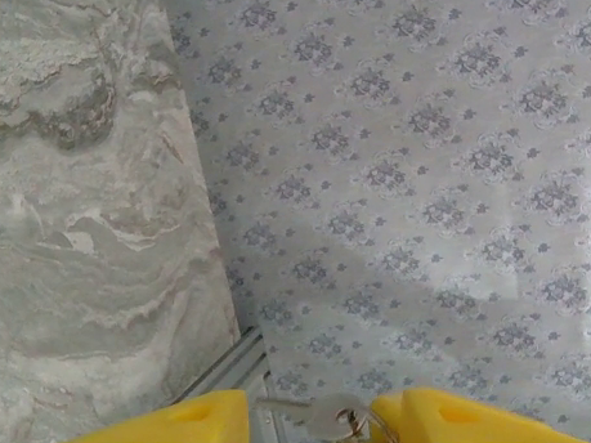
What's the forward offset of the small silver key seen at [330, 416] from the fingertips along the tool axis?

Approximately 0.011 m.

